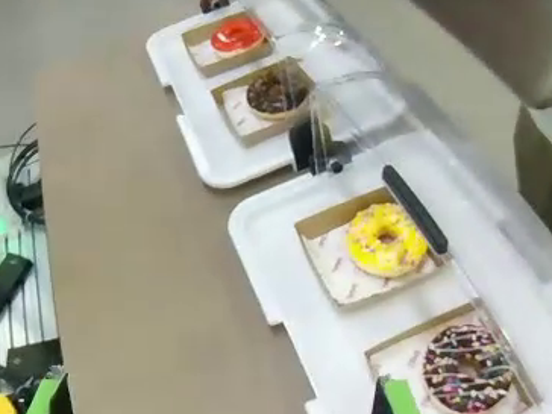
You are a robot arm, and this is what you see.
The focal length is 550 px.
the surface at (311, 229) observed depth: 658 mm
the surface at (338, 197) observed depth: 686 mm
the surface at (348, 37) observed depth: 683 mm
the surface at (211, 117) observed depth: 840 mm
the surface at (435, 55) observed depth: 2265 mm
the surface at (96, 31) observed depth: 2773 mm
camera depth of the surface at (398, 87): 634 mm
